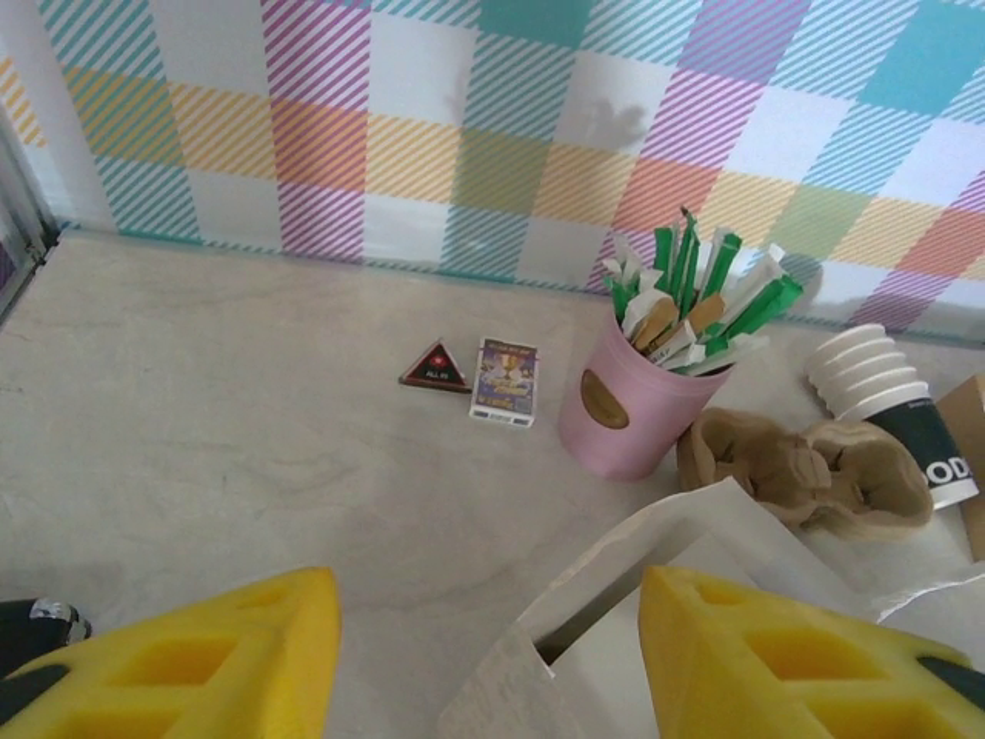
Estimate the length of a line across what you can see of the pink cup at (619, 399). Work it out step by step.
Physical size ≈ 9.4 cm
Edge pixels: (579, 378), (680, 432)
Apparent size = √((680 − 579)² + (432 − 378)²) = 115 px
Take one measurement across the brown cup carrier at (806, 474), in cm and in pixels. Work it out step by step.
Physical size ≈ 21.9 cm
Edge pixels: (677, 462), (927, 487)
Apparent size = √((927 − 677)² + (487 − 462)²) = 251 px
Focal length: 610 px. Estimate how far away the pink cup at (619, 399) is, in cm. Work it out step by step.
Depth = focal length × physical size / apparent size = 610 × 9.4 / 115 = 49.9 cm
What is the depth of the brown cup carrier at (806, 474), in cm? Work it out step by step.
Depth = focal length × physical size / apparent size = 610 × 21.9 / 251 = 53.2 cm
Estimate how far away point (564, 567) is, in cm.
49.2
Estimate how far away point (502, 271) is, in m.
0.701
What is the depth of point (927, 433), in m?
0.556
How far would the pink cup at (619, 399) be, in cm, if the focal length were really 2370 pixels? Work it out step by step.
Depth = focal length × physical size / apparent size = 2370 × 9.4 / 115 = 193.7 cm
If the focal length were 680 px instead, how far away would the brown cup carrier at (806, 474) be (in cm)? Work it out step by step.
Depth = focal length × physical size / apparent size = 680 × 21.9 / 251 = 59.3 cm
